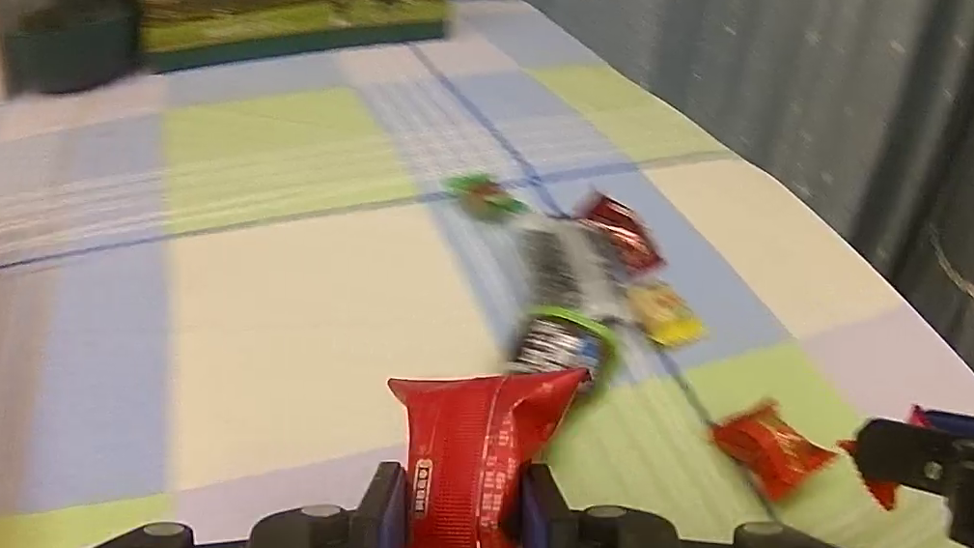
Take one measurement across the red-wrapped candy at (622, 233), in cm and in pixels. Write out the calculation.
Physical size ~ 5.0 cm
Opposite edges: (589, 197), (654, 268)
Apparent size = sqrt((654 - 589)**2 + (268 - 197)**2) = 96 px
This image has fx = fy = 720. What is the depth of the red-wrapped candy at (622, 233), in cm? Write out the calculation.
Depth = focal length * physical size / apparent size = 720 * 5.0 / 96 = 37.5 cm
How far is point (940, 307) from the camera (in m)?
1.147
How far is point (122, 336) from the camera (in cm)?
30.9
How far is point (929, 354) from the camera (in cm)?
32.7
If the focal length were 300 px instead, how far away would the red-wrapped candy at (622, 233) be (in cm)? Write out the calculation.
Depth = focal length * physical size / apparent size = 300 * 5.0 / 96 = 15.6 cm
